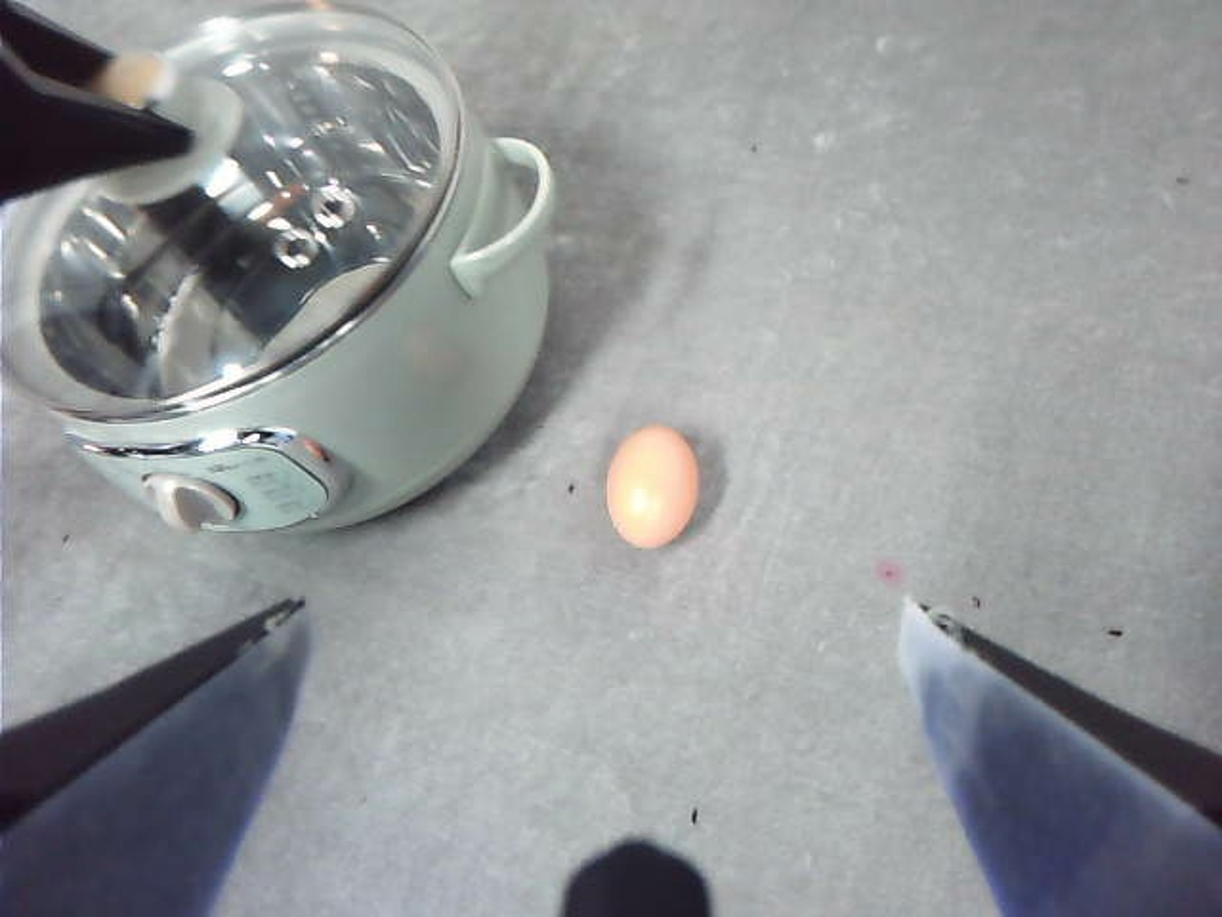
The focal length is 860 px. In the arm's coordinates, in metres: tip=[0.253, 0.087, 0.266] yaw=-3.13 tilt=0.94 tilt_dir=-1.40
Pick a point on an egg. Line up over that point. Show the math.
Egg: at (652, 486)
Where the gripper would land: (748, 844)
Offset right in the picture ≈ -0.029 m
Offset up in the picture ≈ 0.140 m
Picture right, in the arm's axes = (cos(yaw), sin(yaw)) = (cos(-3.13), sin(-3.13)) = (-1.000, -0.012)
Picture up, in the arm's axes = (-sin(yaw), cos(yaw)) = (0.012, -1.000)
Move = offset right × picture right + offset up × picture up = -0.029 × (-1.000, -0.012) + 0.140 × (0.012, -1.000) = (0.031, -0.140) m
Target = tip + move = (0.253, 0.087) + (0.031, -0.140) = (0.284, -0.053) m
Distance to move = √(0.031² + (-0.140)²) = 0.143 m
Lined up before the move (within 0.02 m)? 0.143 ≥ 0.02, so no
